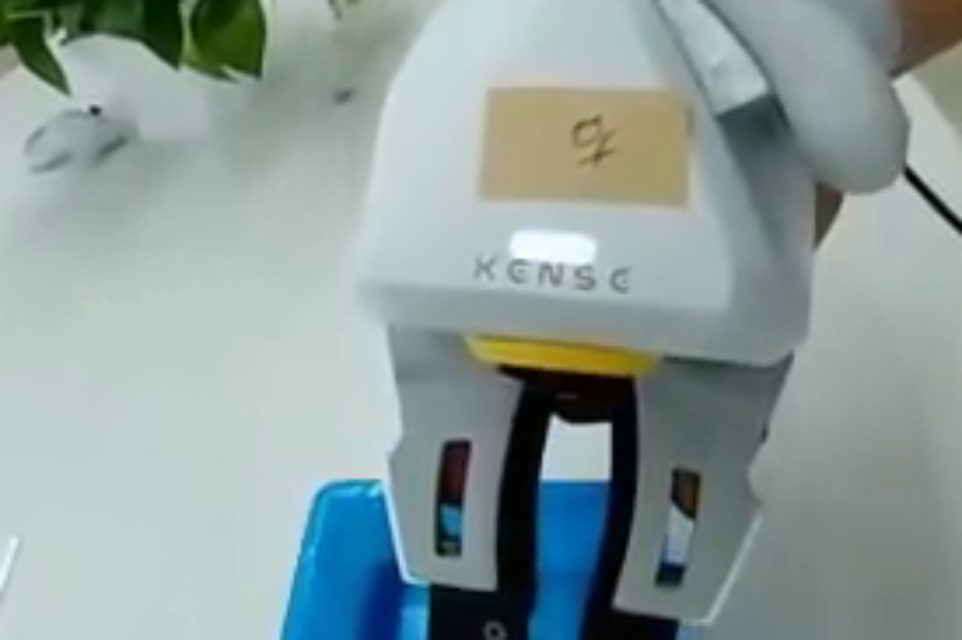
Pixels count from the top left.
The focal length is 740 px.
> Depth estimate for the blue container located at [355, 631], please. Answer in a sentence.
In this image, the depth of the blue container located at [355, 631] is roughly 0.260 m.
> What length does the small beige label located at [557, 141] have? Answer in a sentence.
At full length, the small beige label located at [557, 141] measures close to 0.025 m.
